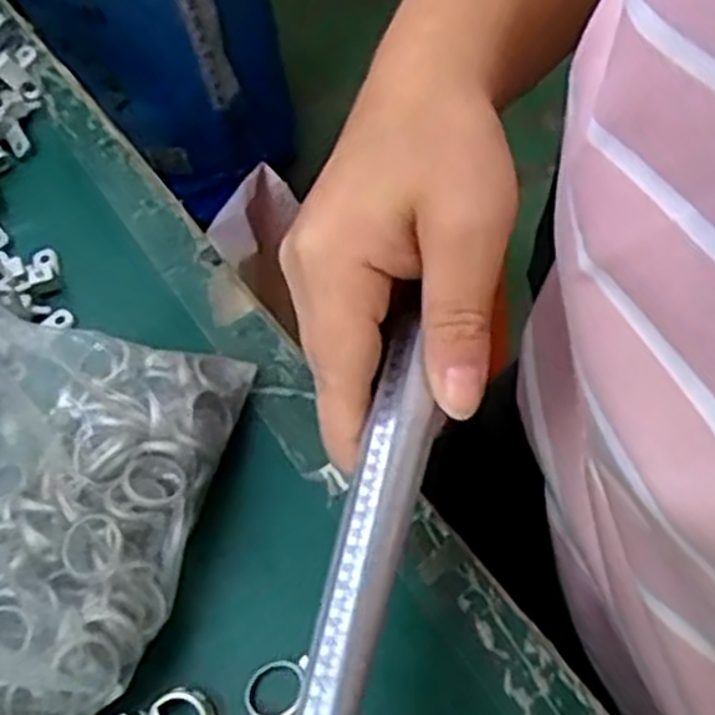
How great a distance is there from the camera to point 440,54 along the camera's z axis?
0.910 feet

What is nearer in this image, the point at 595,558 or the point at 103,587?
the point at 103,587

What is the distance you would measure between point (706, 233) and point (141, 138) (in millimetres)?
1054

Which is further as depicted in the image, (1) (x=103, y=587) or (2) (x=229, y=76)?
(2) (x=229, y=76)

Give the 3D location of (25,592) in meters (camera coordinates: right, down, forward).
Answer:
(-0.107, 0.076, 0.297)

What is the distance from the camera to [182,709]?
11.56 inches

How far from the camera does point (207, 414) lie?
1.074ft

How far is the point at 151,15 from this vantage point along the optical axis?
38.78 inches

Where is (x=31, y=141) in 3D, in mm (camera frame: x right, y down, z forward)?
(-150, -100, 428)

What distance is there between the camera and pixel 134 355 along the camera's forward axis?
1.101ft

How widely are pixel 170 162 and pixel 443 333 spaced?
0.998 metres

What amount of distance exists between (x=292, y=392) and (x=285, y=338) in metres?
0.026

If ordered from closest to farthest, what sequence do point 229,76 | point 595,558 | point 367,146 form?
1. point 367,146
2. point 595,558
3. point 229,76

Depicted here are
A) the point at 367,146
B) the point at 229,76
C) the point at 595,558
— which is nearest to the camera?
the point at 367,146

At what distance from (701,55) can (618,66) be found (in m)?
0.023

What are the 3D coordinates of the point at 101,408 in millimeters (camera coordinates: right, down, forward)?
(-93, 19, 335)

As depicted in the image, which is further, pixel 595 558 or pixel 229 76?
pixel 229 76

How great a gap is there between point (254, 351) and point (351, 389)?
3.88 inches

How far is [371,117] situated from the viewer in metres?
0.280

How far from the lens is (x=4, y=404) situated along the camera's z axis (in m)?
0.355

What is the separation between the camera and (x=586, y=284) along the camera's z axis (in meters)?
0.251

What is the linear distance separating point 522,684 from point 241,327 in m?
0.173

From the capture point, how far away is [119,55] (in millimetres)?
1051
